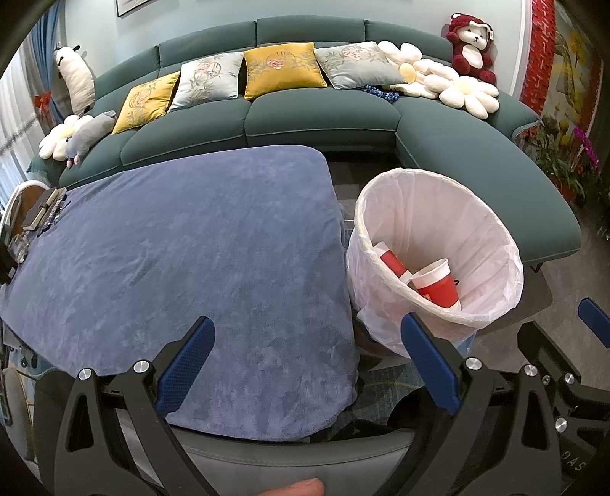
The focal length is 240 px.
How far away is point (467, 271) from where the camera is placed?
1.092 feet

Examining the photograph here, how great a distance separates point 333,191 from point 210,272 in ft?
0.873

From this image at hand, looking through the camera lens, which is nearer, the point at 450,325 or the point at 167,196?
the point at 450,325

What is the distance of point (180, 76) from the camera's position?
1034 millimetres

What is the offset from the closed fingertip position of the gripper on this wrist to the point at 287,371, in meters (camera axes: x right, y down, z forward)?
(-0.021, 0.106, 0.109)

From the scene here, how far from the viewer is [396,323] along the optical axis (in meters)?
0.242

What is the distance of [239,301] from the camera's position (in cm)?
29.6

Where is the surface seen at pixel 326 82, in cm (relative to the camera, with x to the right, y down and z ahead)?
(10.7, -87.8, 102.7)

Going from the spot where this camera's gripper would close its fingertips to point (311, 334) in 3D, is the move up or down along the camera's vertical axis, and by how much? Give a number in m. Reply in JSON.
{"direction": "down", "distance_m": 0.069}

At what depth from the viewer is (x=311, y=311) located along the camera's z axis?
0.286 m

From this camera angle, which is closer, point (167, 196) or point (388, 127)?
point (167, 196)

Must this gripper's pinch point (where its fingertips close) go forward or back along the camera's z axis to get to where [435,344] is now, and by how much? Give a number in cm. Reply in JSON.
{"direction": "back", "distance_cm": 5.1}

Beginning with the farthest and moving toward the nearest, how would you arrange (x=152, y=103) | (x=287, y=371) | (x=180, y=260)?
(x=152, y=103)
(x=180, y=260)
(x=287, y=371)

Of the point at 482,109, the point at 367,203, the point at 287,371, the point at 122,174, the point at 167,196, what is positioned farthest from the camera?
the point at 482,109

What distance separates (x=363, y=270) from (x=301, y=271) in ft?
0.316

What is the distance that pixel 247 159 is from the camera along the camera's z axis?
20.61 inches

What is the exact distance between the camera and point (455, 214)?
0.339 metres

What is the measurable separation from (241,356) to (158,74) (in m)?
1.814

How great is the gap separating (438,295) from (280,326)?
235 mm

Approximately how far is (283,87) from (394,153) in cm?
66.7

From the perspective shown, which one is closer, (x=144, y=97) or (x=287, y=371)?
(x=287, y=371)

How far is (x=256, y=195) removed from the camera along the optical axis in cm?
43.1

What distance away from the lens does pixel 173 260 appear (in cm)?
34.0

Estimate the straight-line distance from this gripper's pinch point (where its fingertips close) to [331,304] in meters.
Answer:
0.168

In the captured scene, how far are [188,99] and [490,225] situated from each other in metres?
1.413

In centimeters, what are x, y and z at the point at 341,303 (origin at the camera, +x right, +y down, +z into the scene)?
(4.5, 7.1, 29.2)

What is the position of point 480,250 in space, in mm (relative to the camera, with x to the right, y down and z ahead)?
(286, 5, 307)
